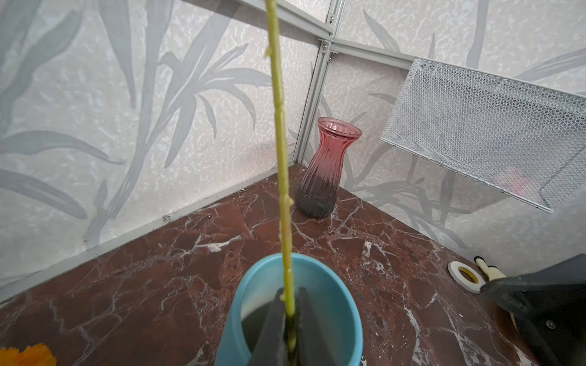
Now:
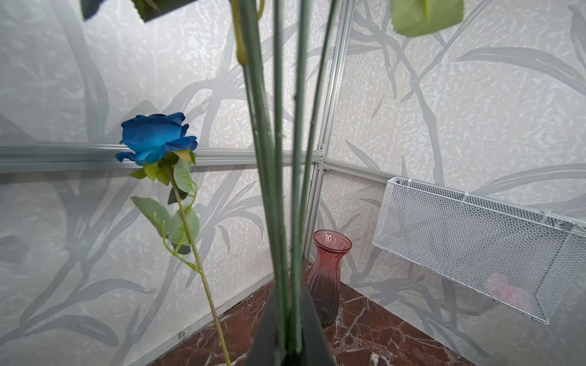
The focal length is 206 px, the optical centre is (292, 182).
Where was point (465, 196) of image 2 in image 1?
[503, 80]
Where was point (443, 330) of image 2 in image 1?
[429, 227]
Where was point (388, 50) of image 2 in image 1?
out of view
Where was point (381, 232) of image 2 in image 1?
[390, 129]
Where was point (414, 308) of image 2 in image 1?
[406, 209]
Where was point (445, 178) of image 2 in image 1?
[481, 62]
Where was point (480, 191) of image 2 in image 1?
[521, 77]
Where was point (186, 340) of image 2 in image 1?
[171, 222]
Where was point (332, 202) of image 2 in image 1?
[335, 99]
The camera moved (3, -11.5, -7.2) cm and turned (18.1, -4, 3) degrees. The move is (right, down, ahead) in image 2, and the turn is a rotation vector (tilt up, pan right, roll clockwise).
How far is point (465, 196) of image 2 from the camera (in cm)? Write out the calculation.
In image 1: (503, 80)
Lens distortion: small, but non-square pixels can throw off triangulation
Estimated depth ~ 51.0 cm
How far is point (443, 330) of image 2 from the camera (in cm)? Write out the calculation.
In image 1: (429, 227)
Lens distortion: small, but non-square pixels can throw off triangulation
Estimated depth ~ 59.7 cm
